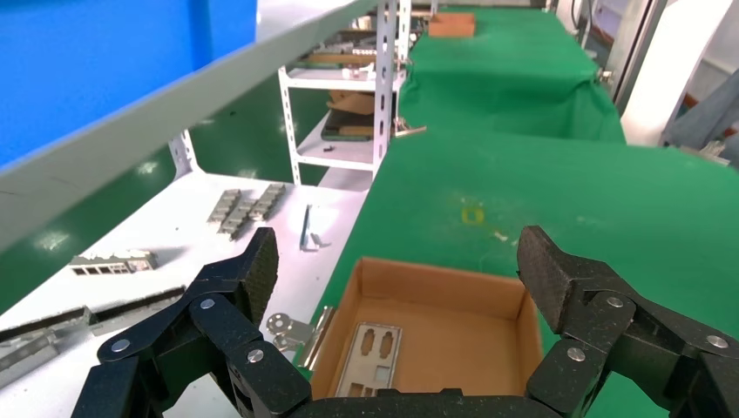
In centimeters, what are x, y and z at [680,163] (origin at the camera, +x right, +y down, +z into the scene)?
(56.1, -9.1, 68.1)

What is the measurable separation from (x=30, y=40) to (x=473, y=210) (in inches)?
20.56

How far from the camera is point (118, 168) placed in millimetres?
157

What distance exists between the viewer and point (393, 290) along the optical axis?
1.384 feet

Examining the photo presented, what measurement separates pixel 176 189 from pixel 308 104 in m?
2.16

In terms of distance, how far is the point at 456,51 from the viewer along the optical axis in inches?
51.88

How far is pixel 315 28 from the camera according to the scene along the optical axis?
0.32m

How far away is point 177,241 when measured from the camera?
2.276 ft

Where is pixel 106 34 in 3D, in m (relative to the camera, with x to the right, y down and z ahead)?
(-0.096, -0.065, 0.137)

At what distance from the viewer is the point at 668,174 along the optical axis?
0.65m

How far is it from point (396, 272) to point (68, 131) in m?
0.32

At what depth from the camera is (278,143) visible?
2.40 meters

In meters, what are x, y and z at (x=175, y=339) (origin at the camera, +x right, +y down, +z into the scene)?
(-0.052, 0.034, 0.100)

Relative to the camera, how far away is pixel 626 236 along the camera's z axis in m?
0.52

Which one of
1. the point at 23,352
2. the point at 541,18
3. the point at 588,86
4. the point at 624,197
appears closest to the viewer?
the point at 23,352

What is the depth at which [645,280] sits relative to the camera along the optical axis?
0.45 m

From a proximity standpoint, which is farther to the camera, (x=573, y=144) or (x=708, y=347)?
(x=573, y=144)

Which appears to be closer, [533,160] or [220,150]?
[533,160]

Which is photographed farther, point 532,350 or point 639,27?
point 639,27

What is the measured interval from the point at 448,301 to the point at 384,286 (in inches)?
2.81

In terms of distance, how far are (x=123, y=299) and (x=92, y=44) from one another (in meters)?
0.57

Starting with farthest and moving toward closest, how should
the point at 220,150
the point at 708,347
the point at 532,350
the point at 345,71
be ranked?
1. the point at 220,150
2. the point at 345,71
3. the point at 532,350
4. the point at 708,347

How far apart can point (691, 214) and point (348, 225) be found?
54.7 centimetres
